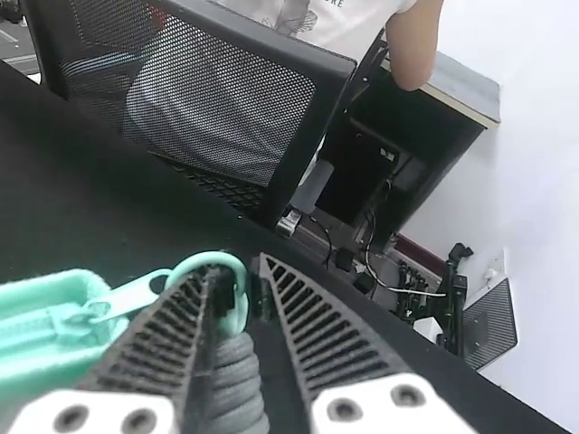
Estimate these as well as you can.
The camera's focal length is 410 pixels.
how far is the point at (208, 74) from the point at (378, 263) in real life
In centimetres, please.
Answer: 99.4 cm.
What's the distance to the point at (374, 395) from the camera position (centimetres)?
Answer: 8.1 cm.
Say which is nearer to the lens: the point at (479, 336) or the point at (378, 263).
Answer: The point at (479, 336).
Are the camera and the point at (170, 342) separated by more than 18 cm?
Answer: Nope.
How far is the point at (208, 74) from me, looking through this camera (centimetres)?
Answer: 48.8 cm.
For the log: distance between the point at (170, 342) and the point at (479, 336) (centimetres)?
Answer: 108.7 cm.
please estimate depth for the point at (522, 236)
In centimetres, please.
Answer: 109.7 cm.
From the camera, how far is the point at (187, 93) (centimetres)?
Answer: 52.5 cm.
